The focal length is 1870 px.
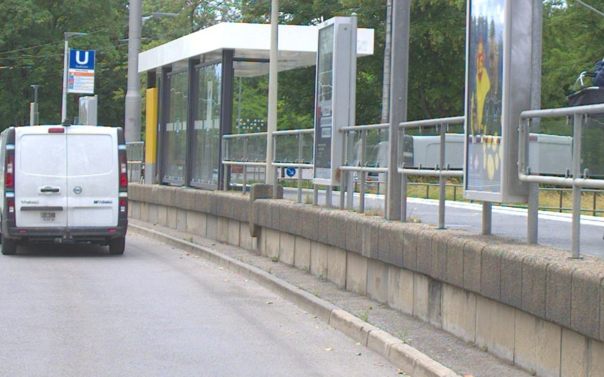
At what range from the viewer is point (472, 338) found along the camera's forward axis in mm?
13851

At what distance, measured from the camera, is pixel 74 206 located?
26759 mm

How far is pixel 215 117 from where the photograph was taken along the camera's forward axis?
3333 cm

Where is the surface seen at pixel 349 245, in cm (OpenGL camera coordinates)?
(49, -58, -1942)

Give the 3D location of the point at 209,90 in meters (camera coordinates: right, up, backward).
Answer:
(-1.67, 1.77, -33.84)

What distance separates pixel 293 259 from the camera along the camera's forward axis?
79.0 ft

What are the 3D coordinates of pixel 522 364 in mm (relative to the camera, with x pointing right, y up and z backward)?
(1441, -1144, -12316)

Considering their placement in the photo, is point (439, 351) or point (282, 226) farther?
point (282, 226)

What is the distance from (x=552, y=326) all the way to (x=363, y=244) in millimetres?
7610

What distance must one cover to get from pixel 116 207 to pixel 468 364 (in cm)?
1464

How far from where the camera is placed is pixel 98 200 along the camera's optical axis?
26.8 m

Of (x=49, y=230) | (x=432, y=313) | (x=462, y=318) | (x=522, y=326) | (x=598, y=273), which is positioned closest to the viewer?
(x=598, y=273)

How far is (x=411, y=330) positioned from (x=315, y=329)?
1.83 meters

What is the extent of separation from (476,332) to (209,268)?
1194 centimetres

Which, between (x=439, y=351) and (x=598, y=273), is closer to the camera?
(x=598, y=273)

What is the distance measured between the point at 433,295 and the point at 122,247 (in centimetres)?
1260

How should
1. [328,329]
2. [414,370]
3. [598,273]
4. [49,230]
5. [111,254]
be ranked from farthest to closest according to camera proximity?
1. [111,254]
2. [49,230]
3. [328,329]
4. [414,370]
5. [598,273]

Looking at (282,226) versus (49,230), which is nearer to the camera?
(282,226)

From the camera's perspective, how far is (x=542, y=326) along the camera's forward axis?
38.7 feet

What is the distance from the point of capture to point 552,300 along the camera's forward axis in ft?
36.2

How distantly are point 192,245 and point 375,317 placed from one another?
14588 mm

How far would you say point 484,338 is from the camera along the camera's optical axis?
44.2ft

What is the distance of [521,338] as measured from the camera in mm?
12362
